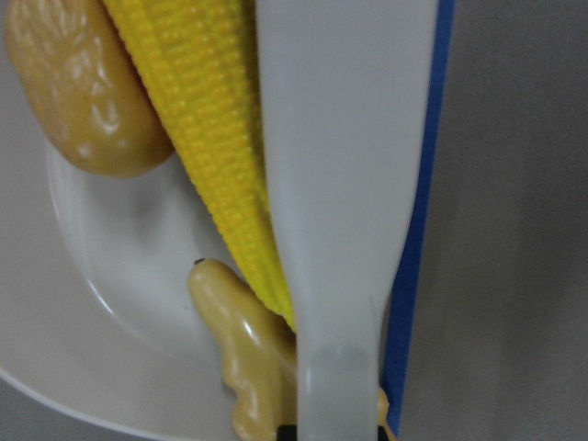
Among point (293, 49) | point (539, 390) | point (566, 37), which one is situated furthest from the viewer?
point (539, 390)

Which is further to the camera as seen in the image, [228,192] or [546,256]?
[546,256]

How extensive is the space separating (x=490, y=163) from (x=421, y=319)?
0.07 m

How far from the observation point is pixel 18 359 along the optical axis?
175 mm

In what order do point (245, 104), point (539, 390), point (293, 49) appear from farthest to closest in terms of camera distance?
point (539, 390) > point (245, 104) > point (293, 49)

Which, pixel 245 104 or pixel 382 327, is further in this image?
pixel 382 327

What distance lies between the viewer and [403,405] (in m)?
0.19

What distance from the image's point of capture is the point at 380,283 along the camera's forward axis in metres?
0.11

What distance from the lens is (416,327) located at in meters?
0.18

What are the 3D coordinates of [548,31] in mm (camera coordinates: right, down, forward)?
(90, -67, 151)

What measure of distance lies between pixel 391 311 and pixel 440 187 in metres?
0.06

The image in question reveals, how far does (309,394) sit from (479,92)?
124 mm

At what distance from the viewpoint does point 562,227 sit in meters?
0.16

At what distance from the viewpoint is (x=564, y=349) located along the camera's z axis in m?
0.17

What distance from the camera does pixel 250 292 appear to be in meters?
0.16

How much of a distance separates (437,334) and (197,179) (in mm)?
119

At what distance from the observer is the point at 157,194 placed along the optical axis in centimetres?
20.0

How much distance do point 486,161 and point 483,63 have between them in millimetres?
36

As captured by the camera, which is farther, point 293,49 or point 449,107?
point 449,107

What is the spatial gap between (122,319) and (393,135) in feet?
0.57

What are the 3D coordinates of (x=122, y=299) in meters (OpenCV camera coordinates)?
(-0.087, 0.041, 0.214)

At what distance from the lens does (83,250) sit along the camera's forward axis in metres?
0.22

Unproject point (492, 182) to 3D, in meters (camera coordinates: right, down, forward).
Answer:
(0.076, -0.014, 0.163)
